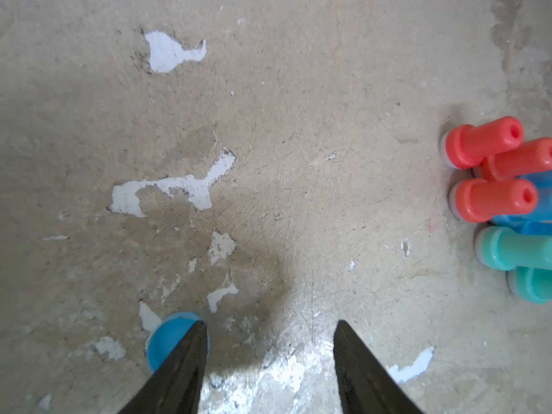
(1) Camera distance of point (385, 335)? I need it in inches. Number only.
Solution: 5.4
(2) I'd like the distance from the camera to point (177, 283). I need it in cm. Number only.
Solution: 11.2
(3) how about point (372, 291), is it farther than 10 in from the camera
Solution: no
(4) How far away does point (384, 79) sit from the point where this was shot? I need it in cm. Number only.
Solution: 15.0
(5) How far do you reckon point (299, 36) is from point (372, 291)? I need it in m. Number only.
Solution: 0.148
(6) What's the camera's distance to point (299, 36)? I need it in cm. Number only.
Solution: 13.7
